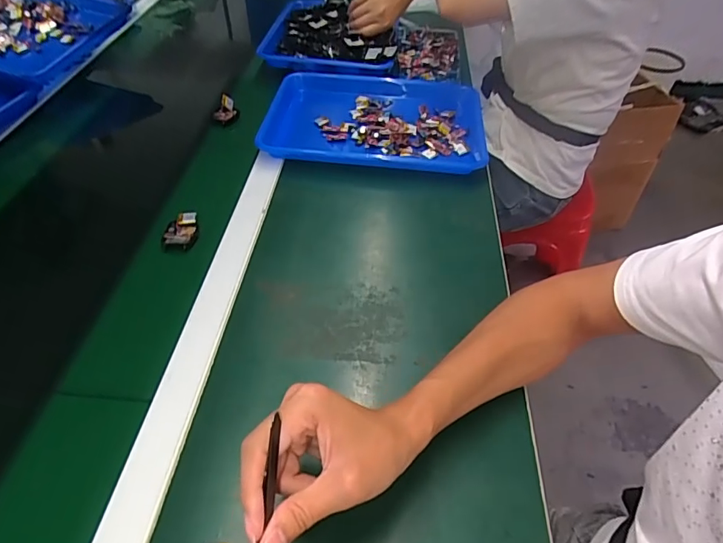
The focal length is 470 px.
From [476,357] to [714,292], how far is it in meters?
0.170

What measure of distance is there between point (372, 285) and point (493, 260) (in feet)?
0.493

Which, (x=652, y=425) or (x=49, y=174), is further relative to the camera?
(x=652, y=425)

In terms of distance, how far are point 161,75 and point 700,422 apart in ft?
3.418

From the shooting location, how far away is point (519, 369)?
1.345 ft

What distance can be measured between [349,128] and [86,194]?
564mm

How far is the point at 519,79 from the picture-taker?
2.851 ft

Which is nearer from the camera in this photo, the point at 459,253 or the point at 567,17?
the point at 459,253

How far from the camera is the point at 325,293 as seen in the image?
1.681ft

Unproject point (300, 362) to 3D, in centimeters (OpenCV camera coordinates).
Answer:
(-5.9, 8.8, 45.5)

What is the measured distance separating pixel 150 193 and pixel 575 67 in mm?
851

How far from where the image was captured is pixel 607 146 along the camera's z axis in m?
1.384

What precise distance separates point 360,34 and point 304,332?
642mm

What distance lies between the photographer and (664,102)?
131.0 centimetres

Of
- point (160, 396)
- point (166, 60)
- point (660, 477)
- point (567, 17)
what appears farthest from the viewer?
point (166, 60)

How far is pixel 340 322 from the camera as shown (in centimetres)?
48.9

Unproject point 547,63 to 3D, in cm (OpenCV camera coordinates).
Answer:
(32.4, -36.2, 82.1)

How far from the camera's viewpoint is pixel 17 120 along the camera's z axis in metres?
0.782

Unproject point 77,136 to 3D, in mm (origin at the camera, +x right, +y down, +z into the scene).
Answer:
(-553, -263, 918)

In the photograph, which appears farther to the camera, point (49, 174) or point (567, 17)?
point (49, 174)

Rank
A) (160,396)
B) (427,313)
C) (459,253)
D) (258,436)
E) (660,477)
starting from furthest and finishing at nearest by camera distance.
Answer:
(459,253) > (427,313) > (160,396) > (660,477) > (258,436)

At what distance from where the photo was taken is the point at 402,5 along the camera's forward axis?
2.999 ft

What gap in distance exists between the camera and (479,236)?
1.919 ft
